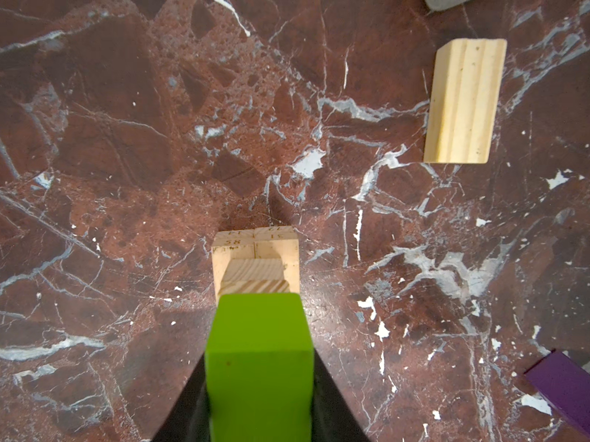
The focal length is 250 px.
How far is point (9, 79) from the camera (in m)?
0.153
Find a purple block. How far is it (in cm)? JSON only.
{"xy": [558, 384], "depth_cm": 17.4}
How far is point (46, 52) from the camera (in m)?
0.149
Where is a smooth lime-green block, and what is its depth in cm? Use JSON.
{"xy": [260, 346], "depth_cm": 7.0}
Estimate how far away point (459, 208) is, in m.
0.162
